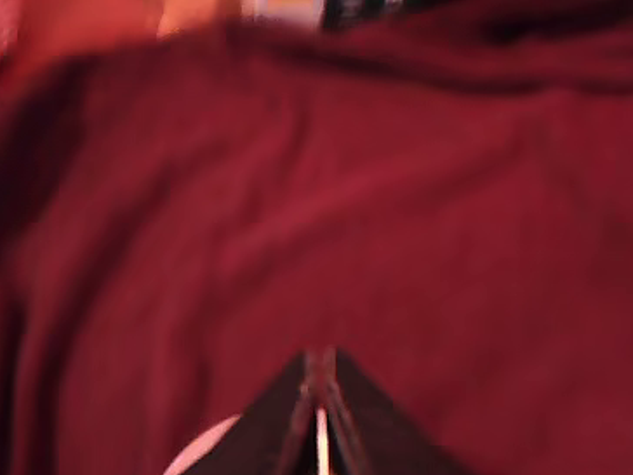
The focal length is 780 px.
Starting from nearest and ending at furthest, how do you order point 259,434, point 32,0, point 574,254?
point 259,434 → point 574,254 → point 32,0

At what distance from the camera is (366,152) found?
412 mm

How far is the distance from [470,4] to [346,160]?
124 millimetres

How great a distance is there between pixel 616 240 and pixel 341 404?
314 mm

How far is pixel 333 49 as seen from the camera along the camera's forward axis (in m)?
0.443

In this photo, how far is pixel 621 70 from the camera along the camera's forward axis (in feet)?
1.472

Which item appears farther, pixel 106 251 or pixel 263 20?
pixel 263 20

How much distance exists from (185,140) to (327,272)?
0.357 feet

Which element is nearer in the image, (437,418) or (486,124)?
(437,418)

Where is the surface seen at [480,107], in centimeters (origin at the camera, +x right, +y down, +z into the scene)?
(9.1, -7.3, 43.6)

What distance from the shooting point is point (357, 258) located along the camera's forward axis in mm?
372

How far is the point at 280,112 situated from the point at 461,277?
13.6 cm

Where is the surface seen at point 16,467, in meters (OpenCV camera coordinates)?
(-0.111, 0.085, 0.292)

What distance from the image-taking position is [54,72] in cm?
40.5

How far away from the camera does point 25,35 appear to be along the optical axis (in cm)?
45.9

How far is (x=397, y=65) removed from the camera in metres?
0.444

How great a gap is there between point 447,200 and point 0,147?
21.9 cm

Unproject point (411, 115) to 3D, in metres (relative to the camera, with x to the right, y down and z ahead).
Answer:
(0.052, -0.067, 0.431)

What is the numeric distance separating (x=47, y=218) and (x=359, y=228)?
14.9 centimetres

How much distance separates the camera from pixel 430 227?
38.6 cm

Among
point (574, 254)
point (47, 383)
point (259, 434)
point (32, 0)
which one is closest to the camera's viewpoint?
point (259, 434)

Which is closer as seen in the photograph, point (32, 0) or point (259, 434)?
point (259, 434)

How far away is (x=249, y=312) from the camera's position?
1.149 ft
